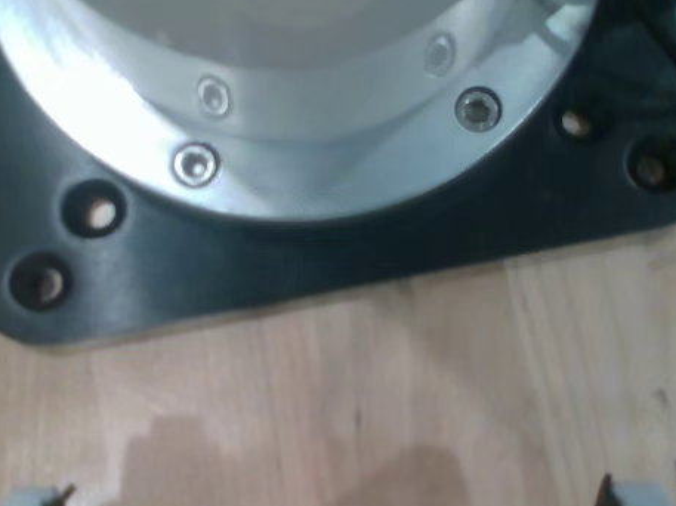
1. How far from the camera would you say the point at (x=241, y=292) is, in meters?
About 0.174 meters.
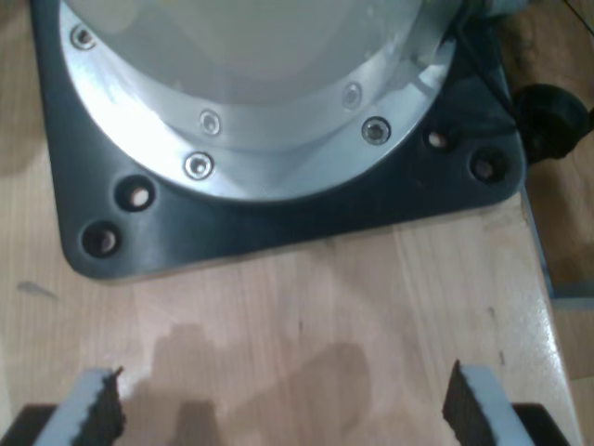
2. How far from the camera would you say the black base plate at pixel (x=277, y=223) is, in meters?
About 0.175 meters.
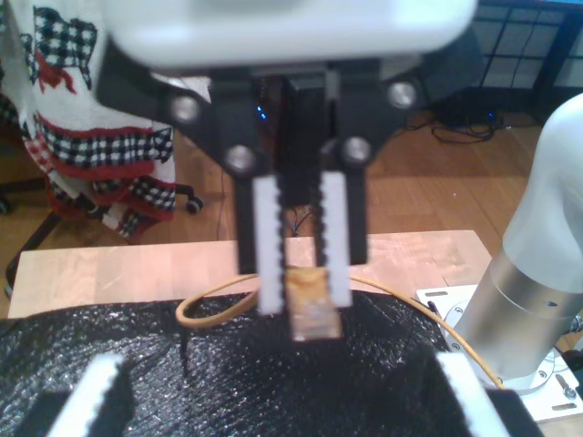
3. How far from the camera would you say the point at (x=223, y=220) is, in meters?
About 1.819 meters.
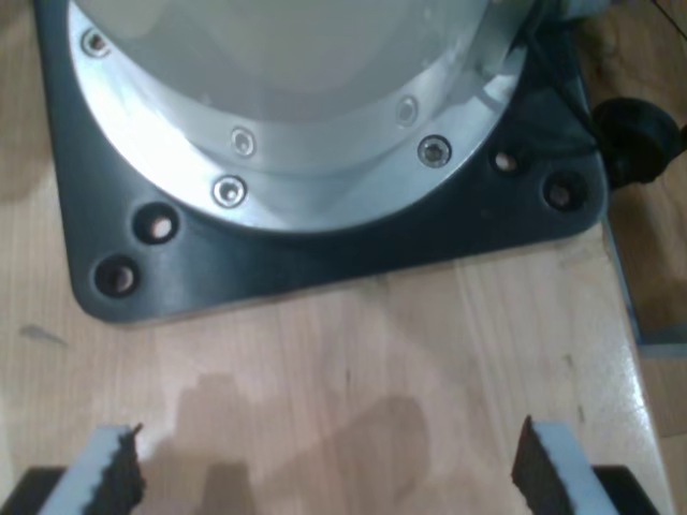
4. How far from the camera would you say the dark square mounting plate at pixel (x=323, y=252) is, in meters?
About 0.175 meters.
